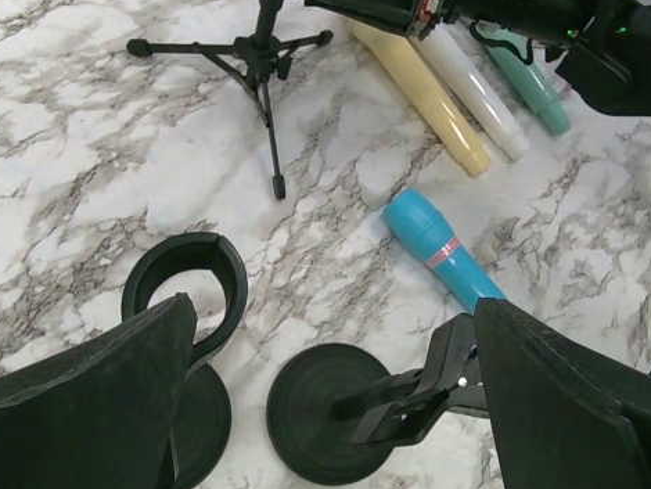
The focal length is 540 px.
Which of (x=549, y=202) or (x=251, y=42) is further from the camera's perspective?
(x=549, y=202)

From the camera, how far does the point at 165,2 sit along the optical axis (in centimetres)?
53.7

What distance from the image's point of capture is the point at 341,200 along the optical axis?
50.9cm

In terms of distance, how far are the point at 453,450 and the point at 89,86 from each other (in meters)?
0.45

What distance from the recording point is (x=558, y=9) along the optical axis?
369 millimetres

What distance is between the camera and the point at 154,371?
122 millimetres

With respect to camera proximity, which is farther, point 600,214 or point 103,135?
point 600,214

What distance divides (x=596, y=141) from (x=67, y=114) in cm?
56.4

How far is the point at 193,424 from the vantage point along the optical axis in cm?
39.8

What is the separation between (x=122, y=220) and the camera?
0.45 metres

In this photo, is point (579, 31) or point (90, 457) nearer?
point (90, 457)

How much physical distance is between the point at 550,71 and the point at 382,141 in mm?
265

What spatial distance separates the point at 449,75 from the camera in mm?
569

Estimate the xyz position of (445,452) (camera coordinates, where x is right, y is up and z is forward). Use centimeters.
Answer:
(10.1, -17.5, 45.1)

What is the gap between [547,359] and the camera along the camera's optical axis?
95 mm

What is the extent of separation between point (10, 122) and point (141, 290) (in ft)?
1.10

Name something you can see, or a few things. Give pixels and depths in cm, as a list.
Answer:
- stand [268, 51]: 46.0 cm
- clip holder [331, 412]: 42.3 cm

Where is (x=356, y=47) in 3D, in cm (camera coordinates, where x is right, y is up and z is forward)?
(3.4, 21.1, 57.9)
